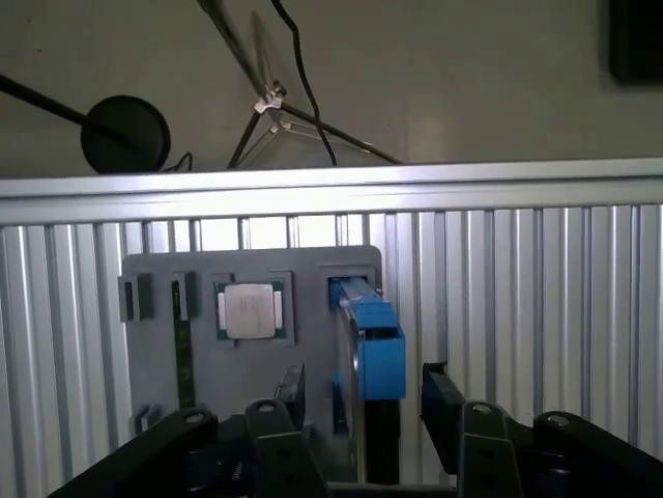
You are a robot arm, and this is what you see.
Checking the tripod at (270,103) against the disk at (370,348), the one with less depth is the disk.
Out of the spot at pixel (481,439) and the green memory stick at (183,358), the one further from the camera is the green memory stick at (183,358).
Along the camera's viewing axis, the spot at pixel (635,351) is 33.4 centimeters out.
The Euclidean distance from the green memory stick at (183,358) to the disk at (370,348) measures 19.3 centimeters.
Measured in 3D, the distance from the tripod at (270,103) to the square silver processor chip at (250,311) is 57.7 centimeters.
